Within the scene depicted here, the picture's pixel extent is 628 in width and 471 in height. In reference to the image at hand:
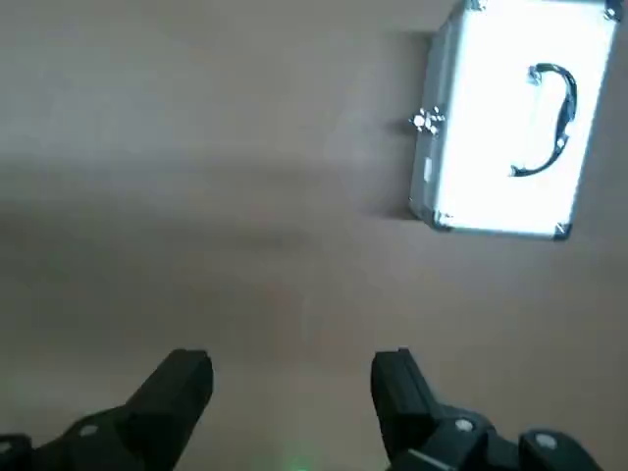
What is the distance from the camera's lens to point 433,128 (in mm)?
456

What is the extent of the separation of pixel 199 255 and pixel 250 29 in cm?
35.2

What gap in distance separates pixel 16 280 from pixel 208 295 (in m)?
0.347

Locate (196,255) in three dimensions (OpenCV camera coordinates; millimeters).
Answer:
(-198, 26, 624)

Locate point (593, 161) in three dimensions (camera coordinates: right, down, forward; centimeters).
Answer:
(40.0, -11.3, 54.4)

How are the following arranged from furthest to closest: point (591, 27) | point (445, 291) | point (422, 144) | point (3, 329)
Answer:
point (3, 329) → point (445, 291) → point (422, 144) → point (591, 27)

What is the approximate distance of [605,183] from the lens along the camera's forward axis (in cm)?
54.9

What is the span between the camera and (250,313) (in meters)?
0.638

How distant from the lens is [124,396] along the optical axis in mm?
696

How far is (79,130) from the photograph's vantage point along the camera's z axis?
23.34 inches

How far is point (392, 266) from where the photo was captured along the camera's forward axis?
60.1cm

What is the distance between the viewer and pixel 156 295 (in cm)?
64.5

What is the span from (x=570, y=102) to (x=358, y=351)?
457 millimetres

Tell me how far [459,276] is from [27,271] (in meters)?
0.730

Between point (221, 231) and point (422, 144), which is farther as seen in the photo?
point (221, 231)

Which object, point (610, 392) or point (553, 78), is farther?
point (610, 392)

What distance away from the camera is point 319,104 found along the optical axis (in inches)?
21.92

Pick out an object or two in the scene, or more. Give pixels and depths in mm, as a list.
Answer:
- latch [427, 122]: 464 mm
- dark curved handle [559, 124]: 421 mm
